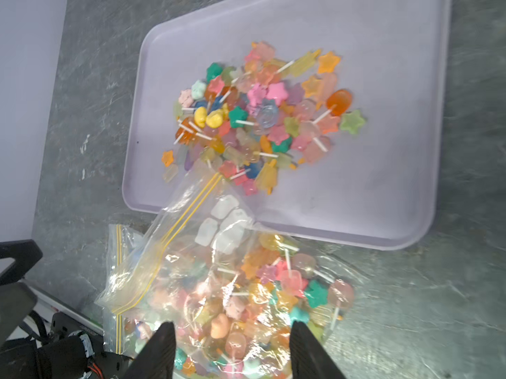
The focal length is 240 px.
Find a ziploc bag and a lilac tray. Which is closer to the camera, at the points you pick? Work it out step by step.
Ziploc bag: pixel (220, 275), depth ≈ 27.1 cm
Lilac tray: pixel (360, 198), depth ≈ 22.6 cm
Comparison: 22.6 < 27.1
Closer: lilac tray
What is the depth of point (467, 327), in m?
0.18
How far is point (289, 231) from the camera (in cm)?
25.4
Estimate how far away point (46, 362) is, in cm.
31.8
